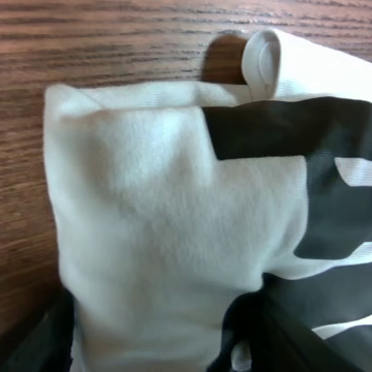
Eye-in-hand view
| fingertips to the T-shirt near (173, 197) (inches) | 1.6 |
